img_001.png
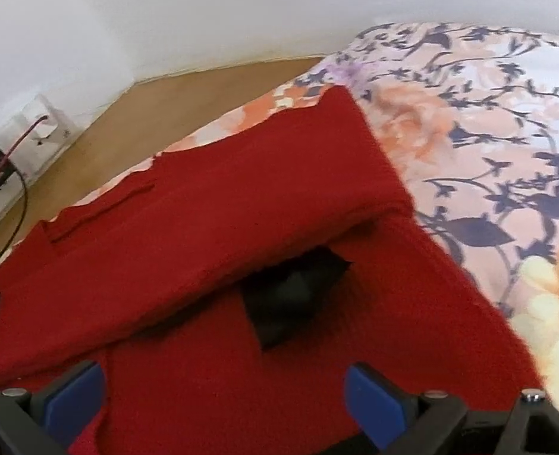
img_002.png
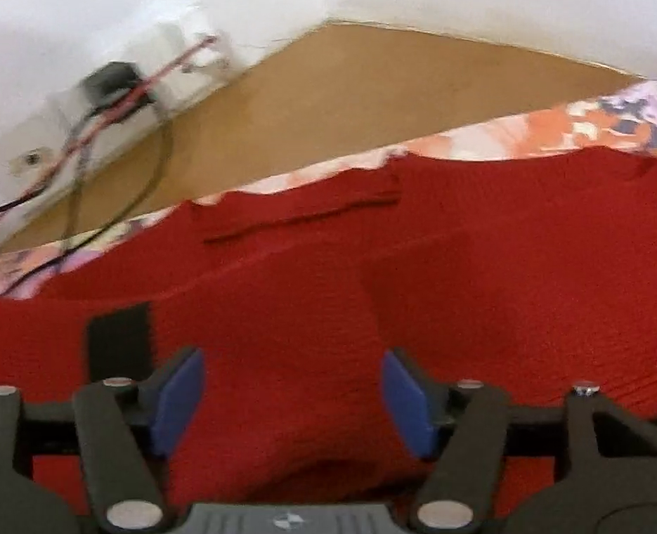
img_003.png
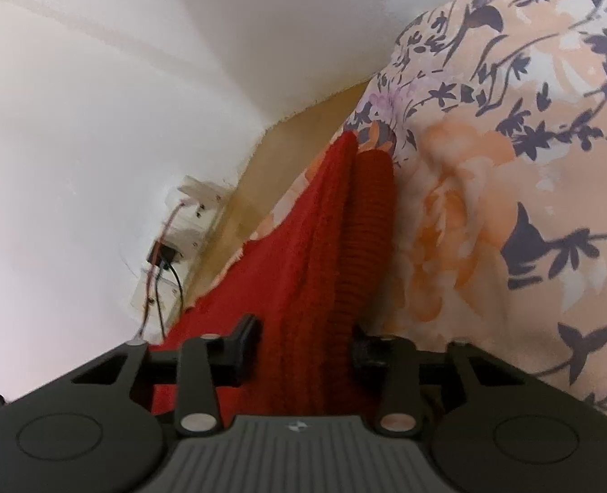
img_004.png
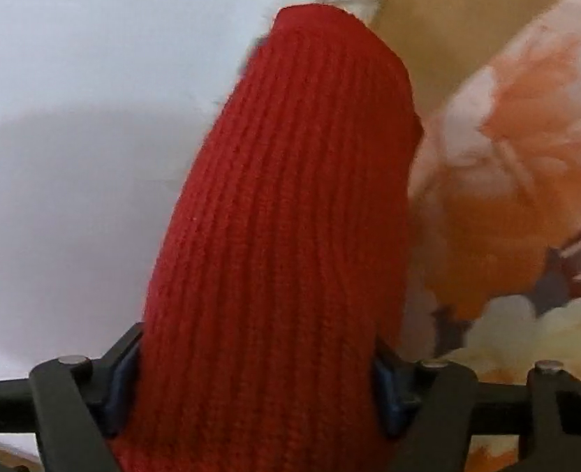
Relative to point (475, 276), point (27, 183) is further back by 18.3 cm.
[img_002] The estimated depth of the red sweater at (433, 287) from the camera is 25.4 cm.
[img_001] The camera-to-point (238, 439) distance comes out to 20.1 cm.
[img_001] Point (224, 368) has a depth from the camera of 23.4 cm.
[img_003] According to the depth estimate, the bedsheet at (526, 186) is 10.4 cm from the camera.
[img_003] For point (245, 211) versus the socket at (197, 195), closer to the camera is point (245, 211).
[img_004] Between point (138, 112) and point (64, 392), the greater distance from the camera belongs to point (138, 112).
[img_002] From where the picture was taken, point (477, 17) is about 45.8 cm away.
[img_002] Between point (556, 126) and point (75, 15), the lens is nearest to point (556, 126).
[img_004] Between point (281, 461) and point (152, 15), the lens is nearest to point (281, 461).
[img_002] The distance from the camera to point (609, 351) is 18.9 cm.
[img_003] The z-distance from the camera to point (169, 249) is 52.2 cm.
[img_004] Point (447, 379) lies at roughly 9.3 cm from the camera.
